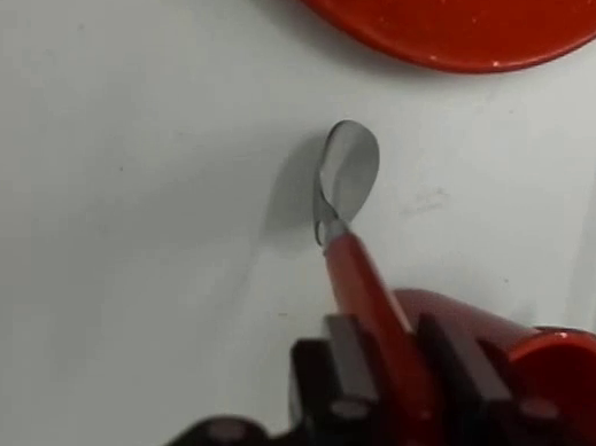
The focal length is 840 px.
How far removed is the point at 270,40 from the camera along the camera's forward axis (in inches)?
11.21

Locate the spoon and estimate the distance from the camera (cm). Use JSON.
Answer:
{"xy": [366, 287], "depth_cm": 18.7}

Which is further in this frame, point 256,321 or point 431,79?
point 431,79

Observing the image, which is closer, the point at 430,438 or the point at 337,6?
the point at 430,438

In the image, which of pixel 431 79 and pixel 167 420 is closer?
pixel 167 420

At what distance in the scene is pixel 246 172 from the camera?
0.288m

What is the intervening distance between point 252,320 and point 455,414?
6.28 inches

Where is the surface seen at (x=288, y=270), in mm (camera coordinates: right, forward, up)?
(-4, 303, -17)

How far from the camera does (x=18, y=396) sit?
0.853 feet

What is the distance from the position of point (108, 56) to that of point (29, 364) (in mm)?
100

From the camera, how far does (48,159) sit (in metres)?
0.254

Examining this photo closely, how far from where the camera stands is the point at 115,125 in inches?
10.34

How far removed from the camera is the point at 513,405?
0.435 ft

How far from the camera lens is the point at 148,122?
0.878 ft

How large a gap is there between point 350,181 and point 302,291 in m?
0.045

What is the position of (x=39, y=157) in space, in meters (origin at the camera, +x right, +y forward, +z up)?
(-0.078, 0.252, 0.020)

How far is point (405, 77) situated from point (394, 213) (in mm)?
50

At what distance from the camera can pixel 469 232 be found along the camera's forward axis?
34.3cm
